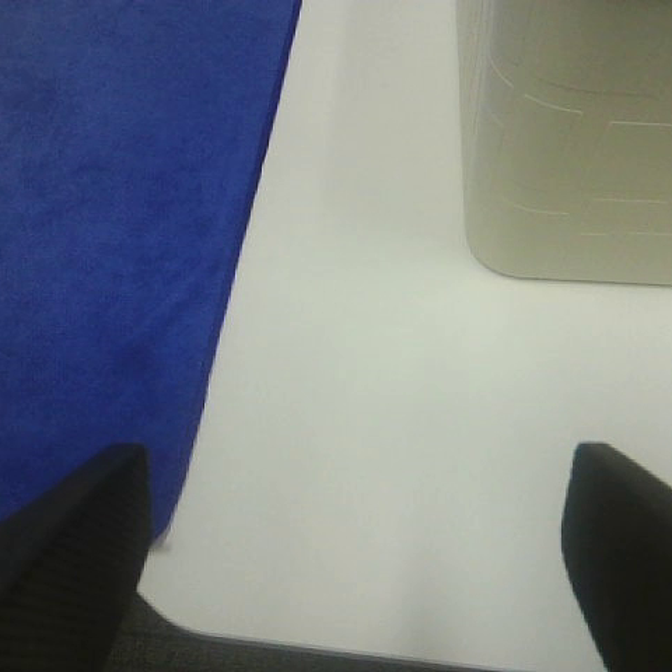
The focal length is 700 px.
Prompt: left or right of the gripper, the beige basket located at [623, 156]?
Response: right

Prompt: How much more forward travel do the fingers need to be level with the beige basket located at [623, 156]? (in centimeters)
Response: 21.0

